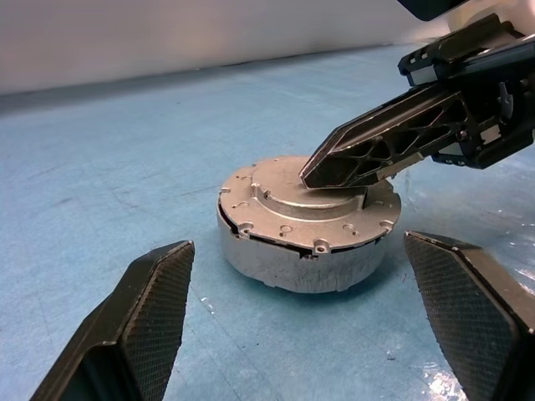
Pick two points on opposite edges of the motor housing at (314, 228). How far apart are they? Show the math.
Actual size ≈ 8.7 cm
Opposite edges: (218, 200), (385, 250)
Size in the image = √((385 − 218)² + (250 − 200)²) = 174 px
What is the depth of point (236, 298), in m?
0.166
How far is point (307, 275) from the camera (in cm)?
15.1
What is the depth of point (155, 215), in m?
0.230
